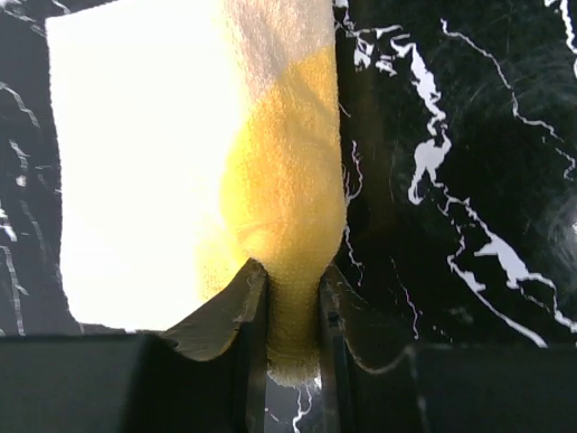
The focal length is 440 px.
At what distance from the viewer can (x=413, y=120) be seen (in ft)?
0.456

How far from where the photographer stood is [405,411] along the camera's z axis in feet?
0.151

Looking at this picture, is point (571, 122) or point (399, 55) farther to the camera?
point (399, 55)

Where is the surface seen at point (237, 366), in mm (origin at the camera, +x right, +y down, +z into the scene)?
(-8, 24, 69)

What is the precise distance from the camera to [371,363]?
0.064 meters

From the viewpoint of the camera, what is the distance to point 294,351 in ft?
0.404

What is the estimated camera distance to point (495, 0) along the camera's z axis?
4.88 inches

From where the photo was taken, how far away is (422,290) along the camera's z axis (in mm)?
143

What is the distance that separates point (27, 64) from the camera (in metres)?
0.231

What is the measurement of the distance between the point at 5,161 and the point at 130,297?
5.02 inches

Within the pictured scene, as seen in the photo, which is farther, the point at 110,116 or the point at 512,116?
the point at 110,116

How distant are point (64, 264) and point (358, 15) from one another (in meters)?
0.182

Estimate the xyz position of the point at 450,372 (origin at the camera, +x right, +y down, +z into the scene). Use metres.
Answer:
(0.013, 0.012, 0.034)

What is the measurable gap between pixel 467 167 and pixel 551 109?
1.08 inches

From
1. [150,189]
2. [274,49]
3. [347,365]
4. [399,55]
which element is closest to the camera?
[347,365]

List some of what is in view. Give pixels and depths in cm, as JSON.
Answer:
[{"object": "yellow towel", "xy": [277, 165], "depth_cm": 11.5}]

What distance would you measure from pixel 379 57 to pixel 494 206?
0.060 meters

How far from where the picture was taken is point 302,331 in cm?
12.2
